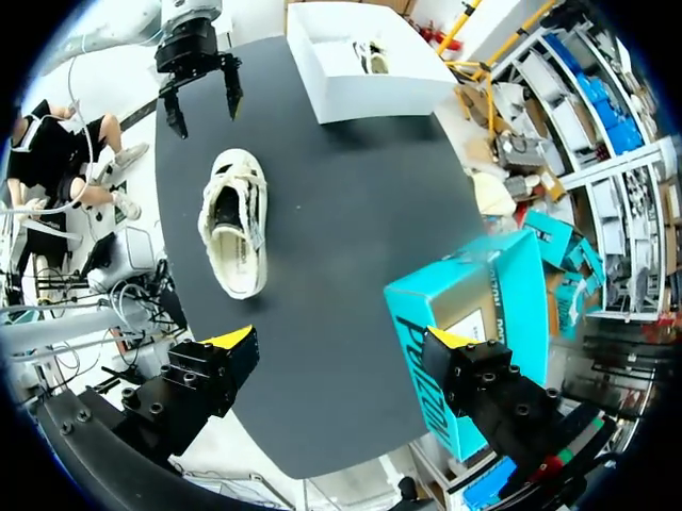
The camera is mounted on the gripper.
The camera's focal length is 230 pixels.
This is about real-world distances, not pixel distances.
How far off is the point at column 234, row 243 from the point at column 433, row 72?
approximately 556 millimetres
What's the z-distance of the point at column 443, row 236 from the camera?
approximately 443 millimetres
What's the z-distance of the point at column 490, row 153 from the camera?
approximately 1311 millimetres
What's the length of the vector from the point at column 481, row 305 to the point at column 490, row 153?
approximately 1472 millimetres
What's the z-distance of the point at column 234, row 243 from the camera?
approximately 346 millimetres
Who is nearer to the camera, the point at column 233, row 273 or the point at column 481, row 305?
the point at column 233, row 273
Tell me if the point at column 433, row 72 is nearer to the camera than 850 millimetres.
yes
